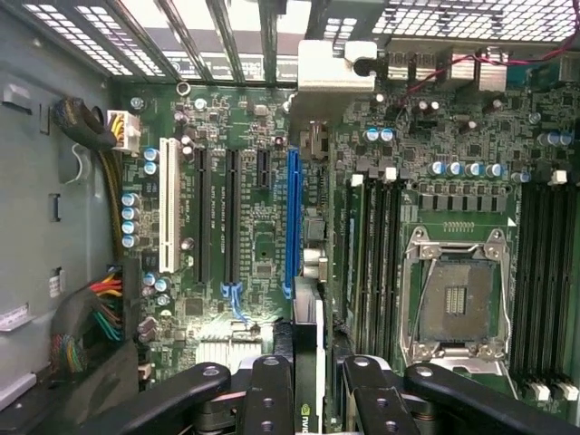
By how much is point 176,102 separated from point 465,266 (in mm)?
227

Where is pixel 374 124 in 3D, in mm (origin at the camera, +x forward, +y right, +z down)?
(241, 58, -66)

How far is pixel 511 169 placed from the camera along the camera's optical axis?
0.809 ft

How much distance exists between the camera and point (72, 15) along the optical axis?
14.7cm

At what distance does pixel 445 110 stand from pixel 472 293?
12.9cm

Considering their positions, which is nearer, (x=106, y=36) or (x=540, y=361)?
(x=106, y=36)

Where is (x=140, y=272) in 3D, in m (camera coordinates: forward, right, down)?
(0.237, -0.099, 0.034)

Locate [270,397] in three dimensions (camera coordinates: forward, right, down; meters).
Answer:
(0.086, -0.005, 0.042)

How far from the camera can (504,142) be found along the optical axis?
245mm

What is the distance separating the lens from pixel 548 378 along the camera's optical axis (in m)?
0.250

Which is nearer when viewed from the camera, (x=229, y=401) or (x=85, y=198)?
(x=229, y=401)

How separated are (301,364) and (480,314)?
0.181m

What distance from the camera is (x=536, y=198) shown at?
0.808 ft

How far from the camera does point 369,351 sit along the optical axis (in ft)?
0.815

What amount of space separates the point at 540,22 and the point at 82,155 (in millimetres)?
251

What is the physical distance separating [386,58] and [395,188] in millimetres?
82

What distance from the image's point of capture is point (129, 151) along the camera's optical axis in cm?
22.9

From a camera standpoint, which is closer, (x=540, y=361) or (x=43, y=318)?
(x=43, y=318)

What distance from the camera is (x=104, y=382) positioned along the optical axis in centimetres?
18.1

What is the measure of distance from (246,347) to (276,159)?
130 mm

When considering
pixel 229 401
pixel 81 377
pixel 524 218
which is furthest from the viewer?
pixel 524 218

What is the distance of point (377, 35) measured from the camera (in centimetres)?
20.2

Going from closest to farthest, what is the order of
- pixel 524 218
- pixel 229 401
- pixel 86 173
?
pixel 229 401
pixel 86 173
pixel 524 218
